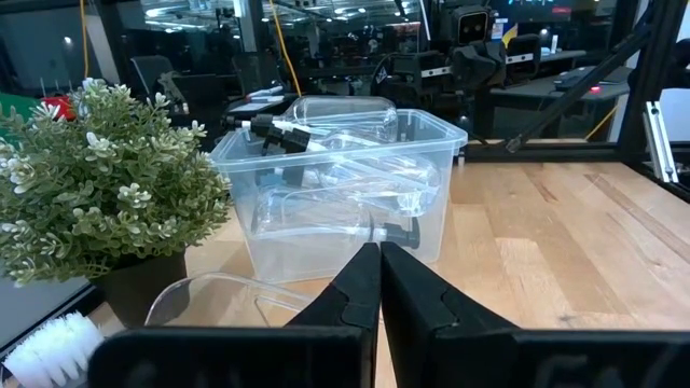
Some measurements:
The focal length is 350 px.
Prompt: How far does the spot at pixel (55, 212) sit from the spot at pixel (376, 169)? In centimetres, please. Answer in a sentence.
Response: The vector from the spot at pixel (376, 169) to the spot at pixel (55, 212) has a length of 26.2 centimeters.

Prompt: Tell which is farther away: the spot at pixel (110, 300) or the spot at pixel (55, 212). Answer in a sentence.
Response: Comparing the spot at pixel (110, 300) with the spot at pixel (55, 212), the object at greater depth is the spot at pixel (110, 300).

Prompt: What depth would a depth sensor at the camera report for the spot at pixel (134, 302)? In centimetres, please. Answer in a sentence.
Response: The depth of the spot at pixel (134, 302) is 32.8 centimeters.

